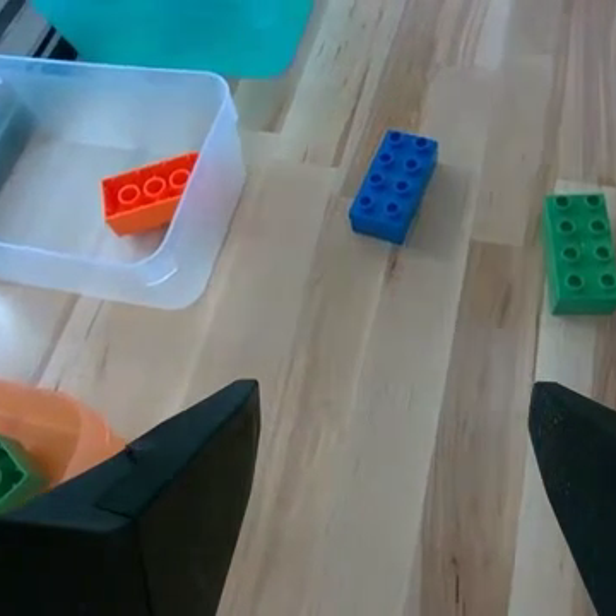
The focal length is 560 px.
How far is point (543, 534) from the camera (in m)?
0.247
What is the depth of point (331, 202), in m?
0.335
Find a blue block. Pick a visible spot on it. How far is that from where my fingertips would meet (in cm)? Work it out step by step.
Where the fingertips would meet: pixel (406, 410), depth ≈ 11.0 cm
Blue block: pixel (402, 165), depth ≈ 31.7 cm
Ahead = object depth − fingertip depth = 31.7 − 11.0 = 20.7 cm
Right of the fingertips ≈ 1.7 cm
Down from the fingertips ≈ -10.4 cm
Straight-line distance = √(ahead² + right² + down²) = √(20.7² + 1.7² + (-10.4)²) = 23.2 cm
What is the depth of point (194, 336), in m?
0.308
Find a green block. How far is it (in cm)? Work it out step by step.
Position in the image: (580, 255)
Edge pixels: (577, 195), (587, 314)
Span in pixels = √((587 − 577)² + (314 − 195)²) = 119 px
Actual span ≈ 6.4 cm
Depth = focal length × actual span / span in pixels = 560 × 6.4 / 119 = 30.1 cm
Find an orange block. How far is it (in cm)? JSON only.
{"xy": [142, 190], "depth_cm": 33.5}
